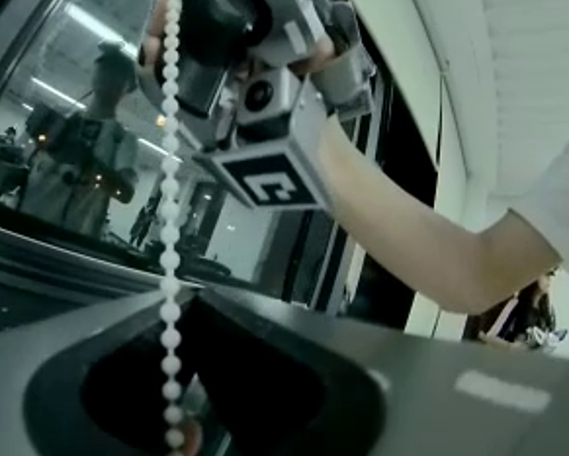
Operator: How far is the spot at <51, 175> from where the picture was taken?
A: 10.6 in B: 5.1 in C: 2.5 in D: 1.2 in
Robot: A
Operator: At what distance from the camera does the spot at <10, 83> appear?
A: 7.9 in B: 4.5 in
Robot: A
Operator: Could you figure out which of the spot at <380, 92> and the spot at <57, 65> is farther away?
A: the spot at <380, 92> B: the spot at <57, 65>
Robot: A
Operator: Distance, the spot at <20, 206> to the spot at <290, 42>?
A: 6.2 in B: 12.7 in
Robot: B
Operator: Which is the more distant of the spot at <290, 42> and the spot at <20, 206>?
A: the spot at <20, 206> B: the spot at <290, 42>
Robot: A
